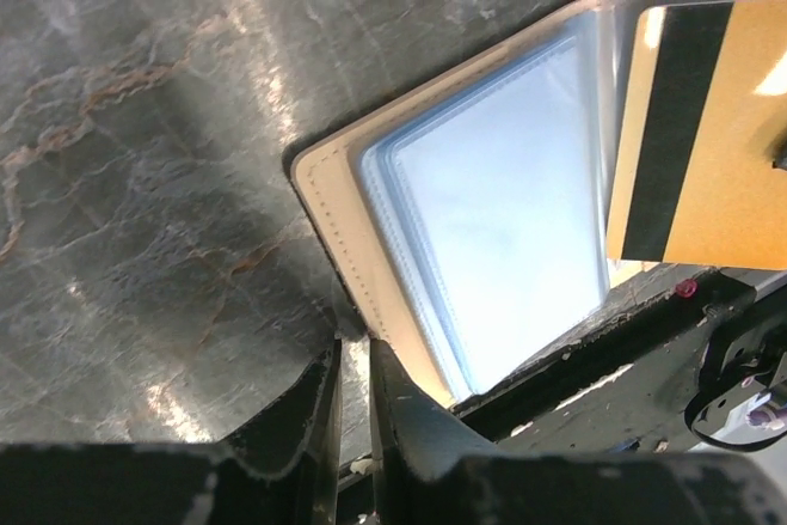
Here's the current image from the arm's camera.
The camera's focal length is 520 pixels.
**Which side of the fingers is the gold credit card at pixel [745, 66] on, and how far over? A rough figure will do.**
right by 94 millimetres

**how far ahead of the gripper tips is the gold credit card at pixel [745, 66] along its axis
A rough figure will do.**
38 millimetres

